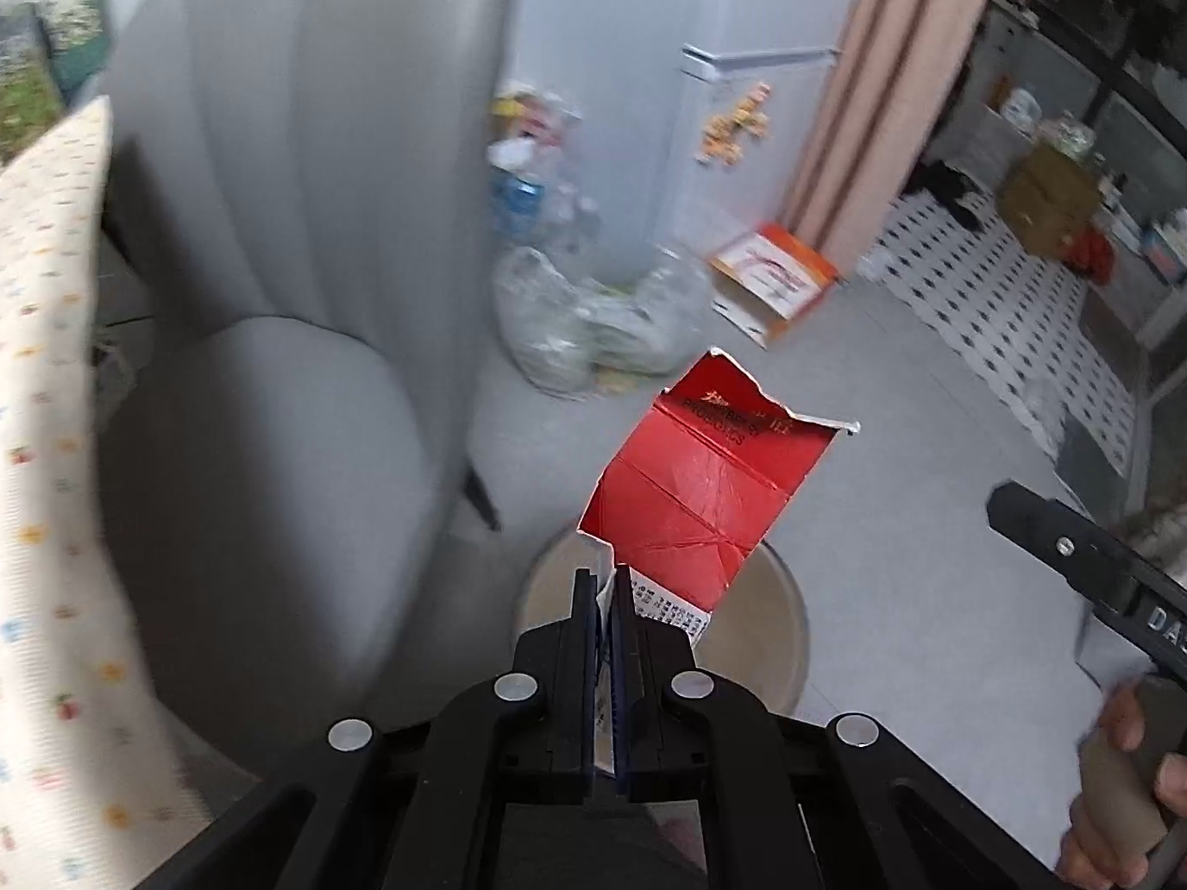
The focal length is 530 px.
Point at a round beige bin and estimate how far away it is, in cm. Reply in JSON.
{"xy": [752, 642], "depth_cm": 48.4}
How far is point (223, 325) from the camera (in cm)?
47.5
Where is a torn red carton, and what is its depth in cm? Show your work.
Location: (714, 460)
Edges: (632, 431), (765, 532)
Span in the image = √((765 - 632)² + (532 - 431)²) = 167 px
Actual span ≈ 4.5 cm
Depth = focal length × actual span / span in the image = 530 × 4.5 / 167 = 14.3 cm
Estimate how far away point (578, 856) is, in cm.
21.4
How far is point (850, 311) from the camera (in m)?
1.189
